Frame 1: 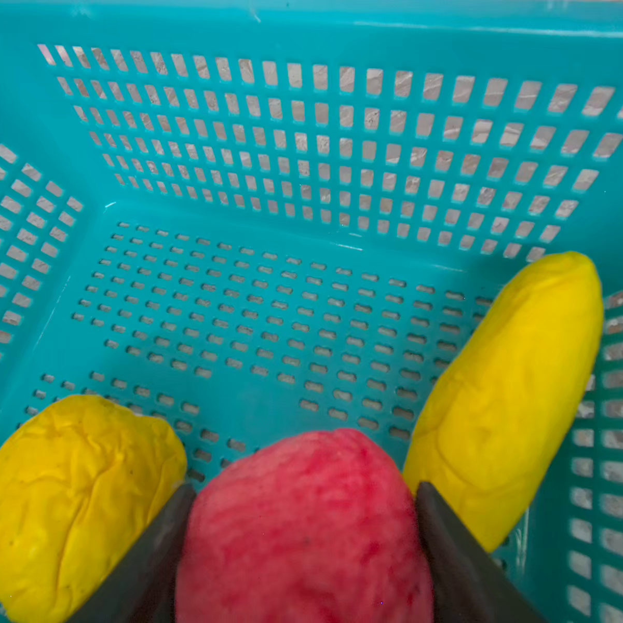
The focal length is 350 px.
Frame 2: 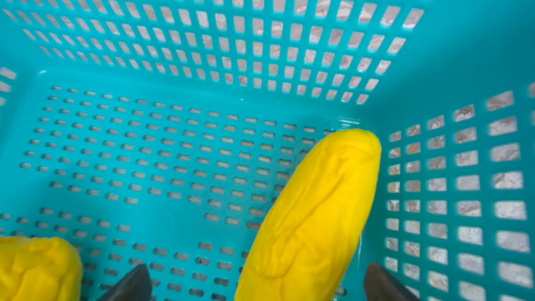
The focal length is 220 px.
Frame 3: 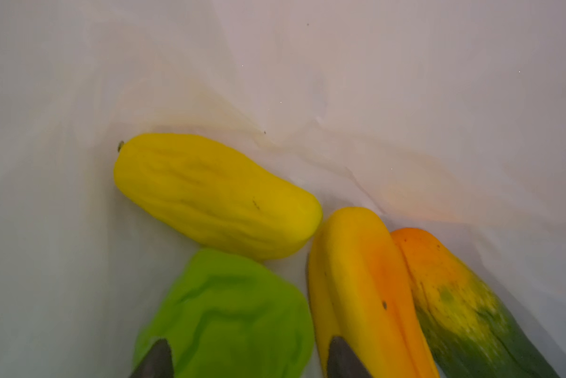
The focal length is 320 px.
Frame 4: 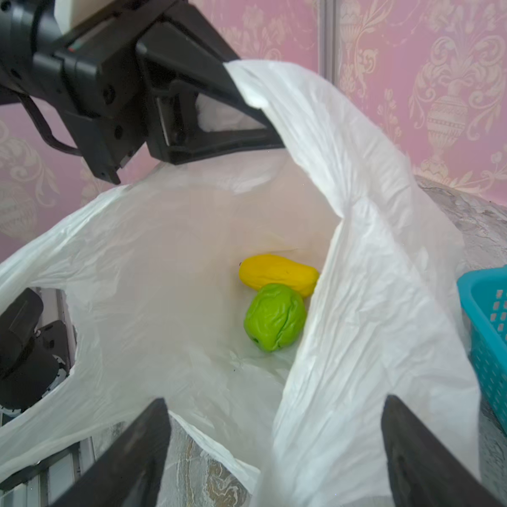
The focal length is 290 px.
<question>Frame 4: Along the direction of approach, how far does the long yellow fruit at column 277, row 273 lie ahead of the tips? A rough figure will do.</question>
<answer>11 inches in the pointing direction.</answer>
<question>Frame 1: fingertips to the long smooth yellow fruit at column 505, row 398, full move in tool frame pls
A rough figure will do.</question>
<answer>3 inches right, 0 inches up and 1 inch forward to get there.</answer>
